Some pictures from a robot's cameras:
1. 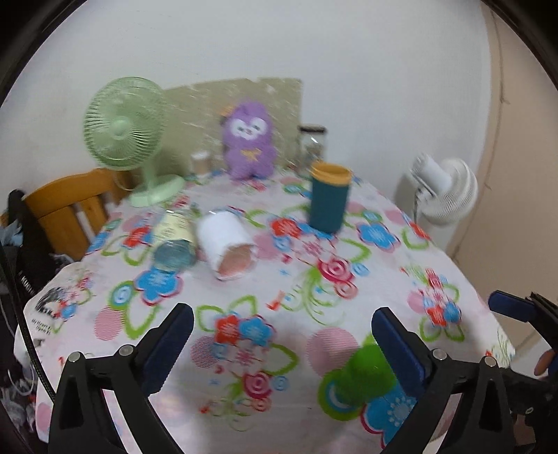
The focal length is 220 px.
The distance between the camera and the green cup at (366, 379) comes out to 5 in.
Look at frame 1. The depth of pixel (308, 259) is 12 in.
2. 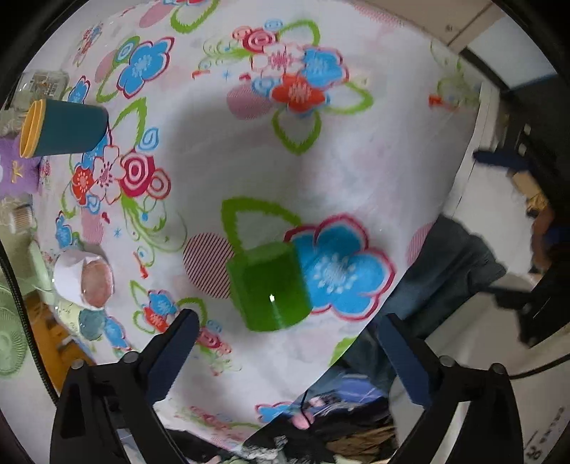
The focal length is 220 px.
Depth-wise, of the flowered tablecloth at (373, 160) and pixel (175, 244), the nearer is the flowered tablecloth at (373, 160).
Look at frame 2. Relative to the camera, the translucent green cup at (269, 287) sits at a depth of 5 in.
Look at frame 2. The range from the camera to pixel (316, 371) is 8 in.
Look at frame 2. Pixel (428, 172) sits 5 in from the camera.
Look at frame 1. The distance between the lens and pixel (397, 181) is 31 in.
